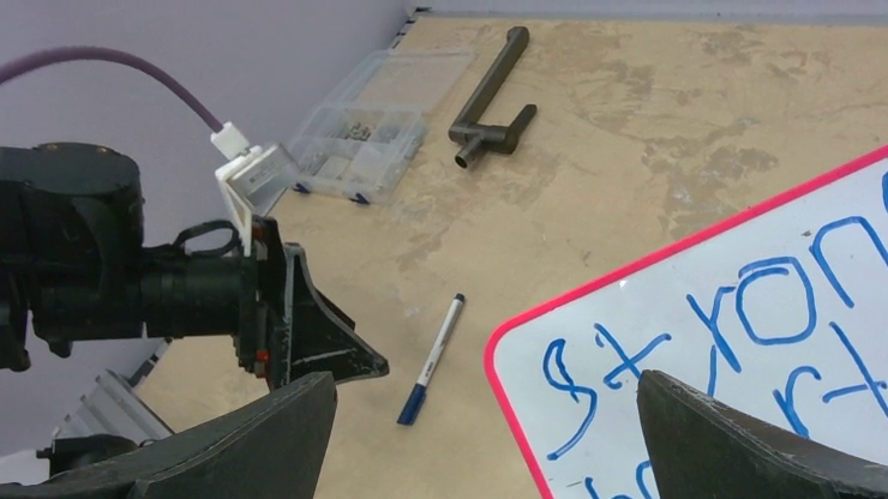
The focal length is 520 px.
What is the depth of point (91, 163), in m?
0.277
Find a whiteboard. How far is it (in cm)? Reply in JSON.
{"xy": [810, 311], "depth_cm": 26.8}
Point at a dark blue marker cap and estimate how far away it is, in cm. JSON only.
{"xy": [418, 395], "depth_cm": 49.6}
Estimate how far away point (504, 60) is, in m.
0.678
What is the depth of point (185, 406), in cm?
61.9
